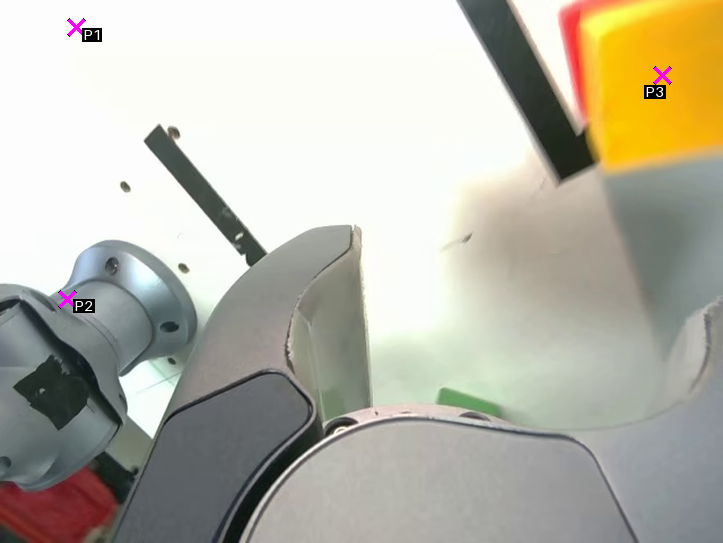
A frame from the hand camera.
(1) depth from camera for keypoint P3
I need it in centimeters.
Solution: 11.3 centimetres
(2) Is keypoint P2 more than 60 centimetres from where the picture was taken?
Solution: No
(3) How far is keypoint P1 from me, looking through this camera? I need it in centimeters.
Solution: 24.7 centimetres
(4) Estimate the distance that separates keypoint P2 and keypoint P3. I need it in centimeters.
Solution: 35.3 centimetres
